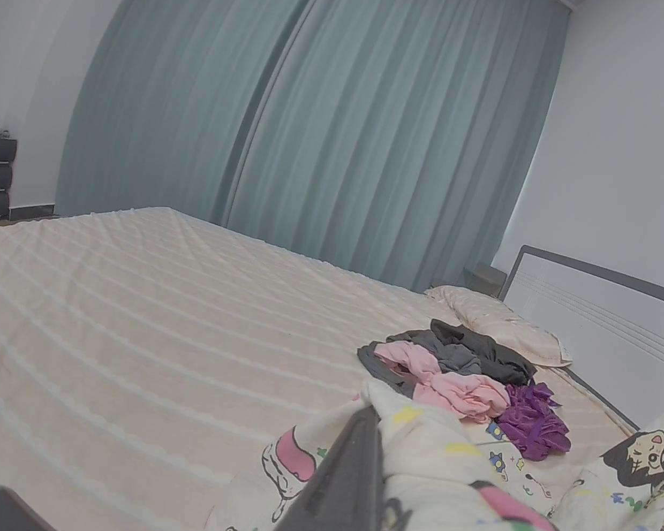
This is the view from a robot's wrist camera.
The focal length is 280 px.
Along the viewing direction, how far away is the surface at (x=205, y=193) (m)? Approximately 1.642 m
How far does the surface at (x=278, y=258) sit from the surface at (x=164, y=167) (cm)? Approximately 110.9 cm
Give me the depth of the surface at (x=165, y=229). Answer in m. Approximately 1.067 m
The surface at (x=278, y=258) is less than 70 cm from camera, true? No
